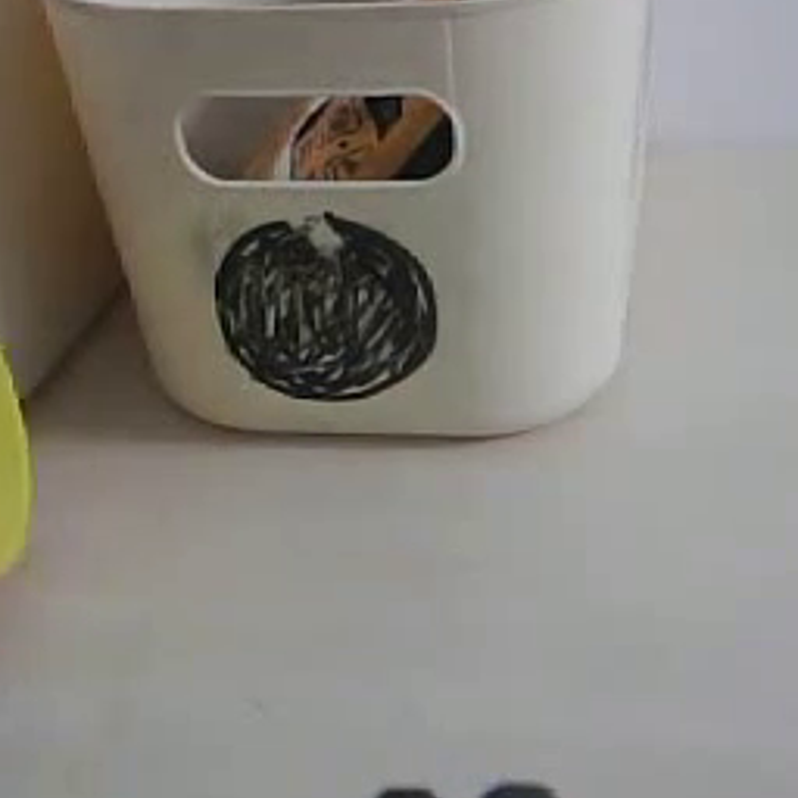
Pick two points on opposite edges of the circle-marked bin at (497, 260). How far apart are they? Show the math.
Actual span: about 16.3 cm
Edges: (82, 118), (643, 118)
Span in pixels = 643 - 82 = 561 px
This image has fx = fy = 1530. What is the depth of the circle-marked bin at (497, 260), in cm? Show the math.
Distance from the camera = focal length * actual span / span in pixels = 1530 * 16.3 / 561 = 44.5 cm
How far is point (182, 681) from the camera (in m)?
0.40
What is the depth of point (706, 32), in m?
0.64
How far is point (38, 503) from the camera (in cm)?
47.7
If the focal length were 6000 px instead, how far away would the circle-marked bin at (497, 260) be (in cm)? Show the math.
Distance from the camera = focal length * actual span / span in pixels = 6000 * 16.3 / 561 = 174.3 cm
